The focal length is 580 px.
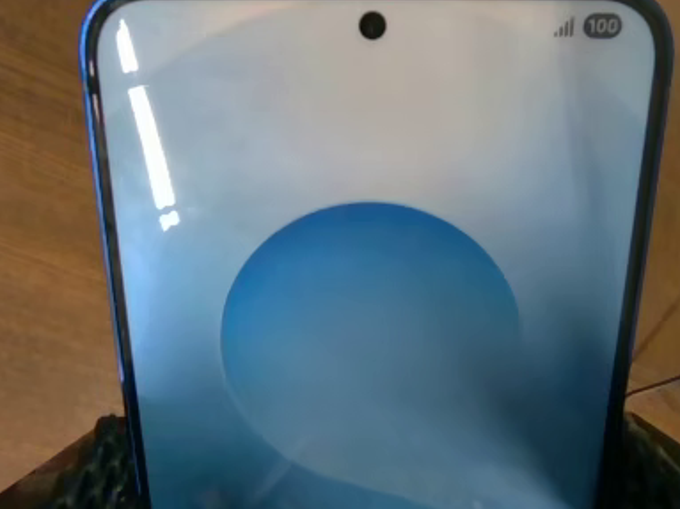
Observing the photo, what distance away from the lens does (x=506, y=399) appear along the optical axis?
84 mm

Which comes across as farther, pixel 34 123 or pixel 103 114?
pixel 34 123

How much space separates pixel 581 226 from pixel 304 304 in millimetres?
40

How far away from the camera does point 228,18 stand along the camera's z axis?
72mm

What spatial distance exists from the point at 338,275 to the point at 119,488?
45mm

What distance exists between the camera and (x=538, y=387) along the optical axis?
8.3 centimetres

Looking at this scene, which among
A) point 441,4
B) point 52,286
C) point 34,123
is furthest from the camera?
point 52,286

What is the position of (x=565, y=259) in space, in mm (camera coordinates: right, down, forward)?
(31, 1, 78)

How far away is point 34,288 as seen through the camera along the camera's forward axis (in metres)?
0.312

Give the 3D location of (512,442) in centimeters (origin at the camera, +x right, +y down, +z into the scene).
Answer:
(2.6, 2.8, 8.6)

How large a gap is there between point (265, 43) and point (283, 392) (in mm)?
49

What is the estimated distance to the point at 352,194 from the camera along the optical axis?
0.254 ft

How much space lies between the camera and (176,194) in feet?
0.257

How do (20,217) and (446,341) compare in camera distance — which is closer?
(446,341)

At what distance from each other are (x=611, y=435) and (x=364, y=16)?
2.75 inches

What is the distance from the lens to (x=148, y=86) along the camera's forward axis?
0.244 ft

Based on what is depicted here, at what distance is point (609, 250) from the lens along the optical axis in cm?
7.7

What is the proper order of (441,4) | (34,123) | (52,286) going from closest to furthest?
(441,4)
(34,123)
(52,286)

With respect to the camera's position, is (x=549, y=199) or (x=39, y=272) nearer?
(x=549, y=199)

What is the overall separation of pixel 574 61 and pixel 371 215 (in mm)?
33

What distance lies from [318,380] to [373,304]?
0.56 inches

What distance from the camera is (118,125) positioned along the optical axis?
0.076 metres

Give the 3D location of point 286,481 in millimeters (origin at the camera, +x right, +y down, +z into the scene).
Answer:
(-8, 35, 90)
